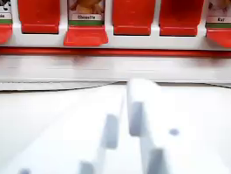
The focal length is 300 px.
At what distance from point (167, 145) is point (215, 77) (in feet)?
0.553

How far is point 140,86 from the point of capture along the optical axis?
10.0 cm

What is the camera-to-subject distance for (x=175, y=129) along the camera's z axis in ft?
0.260

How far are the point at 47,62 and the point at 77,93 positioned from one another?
0.032 m

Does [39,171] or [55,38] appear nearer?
[39,171]

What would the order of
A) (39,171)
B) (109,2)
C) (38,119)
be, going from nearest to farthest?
(39,171), (109,2), (38,119)

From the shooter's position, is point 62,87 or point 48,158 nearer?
point 48,158

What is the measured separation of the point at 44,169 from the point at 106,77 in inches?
6.20

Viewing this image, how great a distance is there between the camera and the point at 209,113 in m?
0.230

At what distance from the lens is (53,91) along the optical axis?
227mm

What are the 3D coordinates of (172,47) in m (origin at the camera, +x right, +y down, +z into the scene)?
(0.040, -0.028, 0.217)

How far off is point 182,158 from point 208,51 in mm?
167

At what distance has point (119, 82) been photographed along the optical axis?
0.227m

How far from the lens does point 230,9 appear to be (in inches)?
8.33

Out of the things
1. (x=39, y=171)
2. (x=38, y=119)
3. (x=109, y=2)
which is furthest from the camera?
(x=38, y=119)

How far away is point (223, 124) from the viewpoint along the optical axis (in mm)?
228

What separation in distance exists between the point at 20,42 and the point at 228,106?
0.159m

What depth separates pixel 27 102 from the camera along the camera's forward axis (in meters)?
0.222

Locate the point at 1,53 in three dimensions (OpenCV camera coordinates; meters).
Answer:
(-0.083, -0.025, 0.213)

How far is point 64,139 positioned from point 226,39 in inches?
6.56

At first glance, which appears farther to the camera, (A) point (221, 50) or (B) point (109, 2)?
(A) point (221, 50)

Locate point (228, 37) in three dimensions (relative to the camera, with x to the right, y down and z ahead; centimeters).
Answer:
(7.7, -3.4, 21.1)

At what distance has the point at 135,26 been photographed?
206 mm
